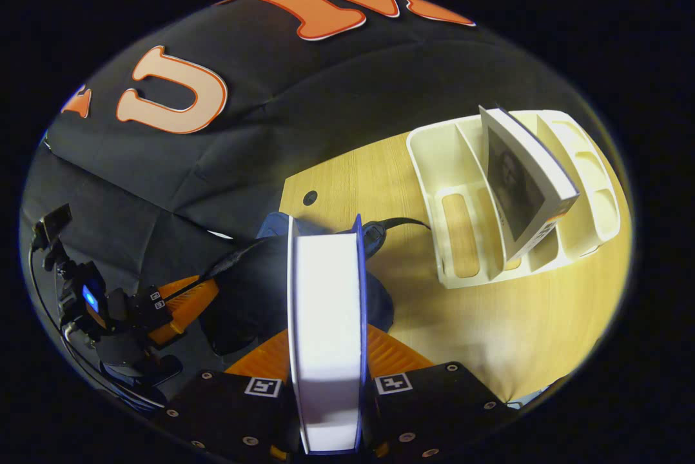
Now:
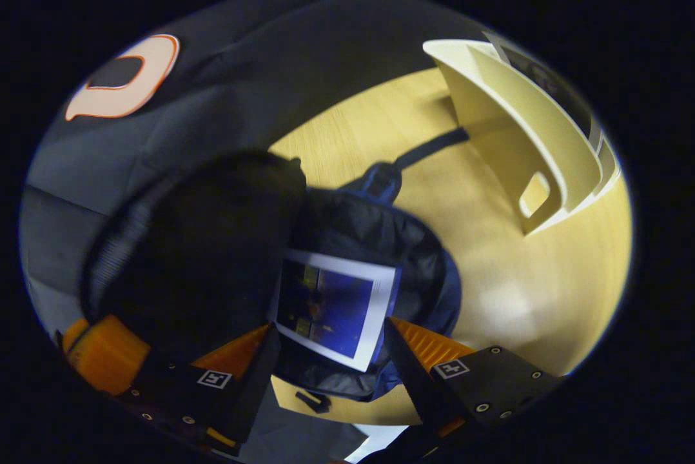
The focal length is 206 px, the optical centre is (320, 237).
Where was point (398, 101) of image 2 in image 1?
[399, 160]
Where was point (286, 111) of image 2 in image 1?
[313, 152]
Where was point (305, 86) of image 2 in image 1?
[330, 136]
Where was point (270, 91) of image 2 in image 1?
[302, 138]
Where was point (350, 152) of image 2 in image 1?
[352, 198]
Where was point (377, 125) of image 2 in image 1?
[376, 179]
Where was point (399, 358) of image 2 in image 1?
moved
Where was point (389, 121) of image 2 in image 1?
[386, 177]
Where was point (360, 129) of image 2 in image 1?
[364, 180]
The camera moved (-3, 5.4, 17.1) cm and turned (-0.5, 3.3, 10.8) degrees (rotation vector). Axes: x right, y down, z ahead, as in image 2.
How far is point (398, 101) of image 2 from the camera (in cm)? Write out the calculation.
Match in image 1: (399, 160)
Lens distortion: too large to triangulate
Depth ≈ 31.8 cm
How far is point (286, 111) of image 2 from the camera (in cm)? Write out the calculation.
Match in image 1: (313, 152)
Lens distortion: too large to triangulate
Depth ≈ 39.5 cm
